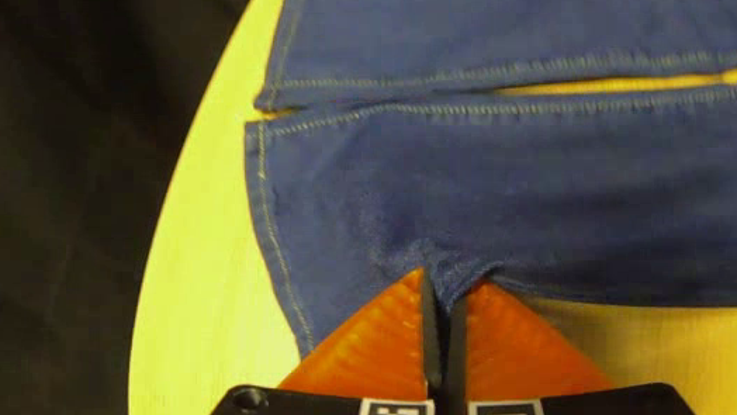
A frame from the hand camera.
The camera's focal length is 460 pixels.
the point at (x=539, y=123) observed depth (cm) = 21.2
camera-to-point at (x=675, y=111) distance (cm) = 19.0
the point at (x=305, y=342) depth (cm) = 20.8
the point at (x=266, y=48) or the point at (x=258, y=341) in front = point at (x=258, y=341)
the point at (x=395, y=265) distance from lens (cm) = 20.3
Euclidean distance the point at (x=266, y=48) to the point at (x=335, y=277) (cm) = 18.7
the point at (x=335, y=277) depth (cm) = 21.5
